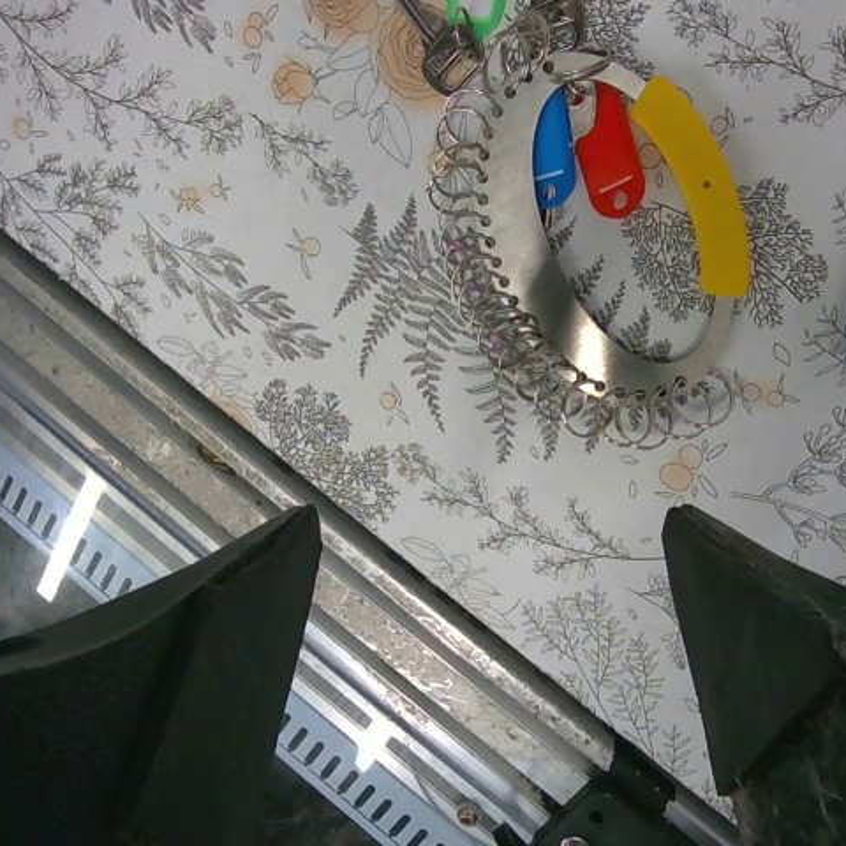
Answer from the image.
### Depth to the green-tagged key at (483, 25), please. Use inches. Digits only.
10.1

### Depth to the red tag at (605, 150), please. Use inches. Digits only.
9.8

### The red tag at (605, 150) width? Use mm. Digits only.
21

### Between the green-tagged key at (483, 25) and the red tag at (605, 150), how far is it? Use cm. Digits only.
6.8

